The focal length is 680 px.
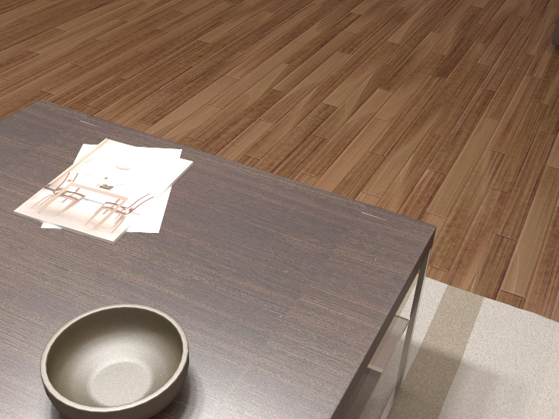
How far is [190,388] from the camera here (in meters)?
1.11

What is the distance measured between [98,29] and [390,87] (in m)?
1.58

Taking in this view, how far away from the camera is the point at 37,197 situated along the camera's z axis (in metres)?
1.51

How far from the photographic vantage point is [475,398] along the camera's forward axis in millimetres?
1785

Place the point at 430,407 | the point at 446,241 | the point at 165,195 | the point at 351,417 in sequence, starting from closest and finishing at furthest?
the point at 351,417 < the point at 165,195 < the point at 430,407 < the point at 446,241

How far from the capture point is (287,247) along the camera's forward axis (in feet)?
4.62

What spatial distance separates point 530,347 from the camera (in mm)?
1937

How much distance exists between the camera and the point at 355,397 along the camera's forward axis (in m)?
1.46

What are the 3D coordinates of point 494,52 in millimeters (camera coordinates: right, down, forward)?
(1177, -861, 3696)

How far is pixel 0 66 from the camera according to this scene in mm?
3290

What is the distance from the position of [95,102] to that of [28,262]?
1.82 metres

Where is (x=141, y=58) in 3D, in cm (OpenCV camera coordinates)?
(-68, -74, 343)

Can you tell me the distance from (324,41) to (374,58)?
32 centimetres

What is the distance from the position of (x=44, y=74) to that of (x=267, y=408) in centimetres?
258

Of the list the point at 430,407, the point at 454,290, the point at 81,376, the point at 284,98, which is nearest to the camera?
the point at 81,376

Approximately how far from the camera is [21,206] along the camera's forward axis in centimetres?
148

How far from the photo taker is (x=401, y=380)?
1.77 m

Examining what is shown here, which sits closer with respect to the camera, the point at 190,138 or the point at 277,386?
the point at 277,386

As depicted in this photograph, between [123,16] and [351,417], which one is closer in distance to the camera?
[351,417]

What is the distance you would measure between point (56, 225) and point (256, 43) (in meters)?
2.41

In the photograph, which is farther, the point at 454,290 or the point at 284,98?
the point at 284,98

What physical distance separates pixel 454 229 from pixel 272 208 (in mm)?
1093

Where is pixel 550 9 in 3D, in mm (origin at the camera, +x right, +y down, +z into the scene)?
(1734, -1282, 4298)
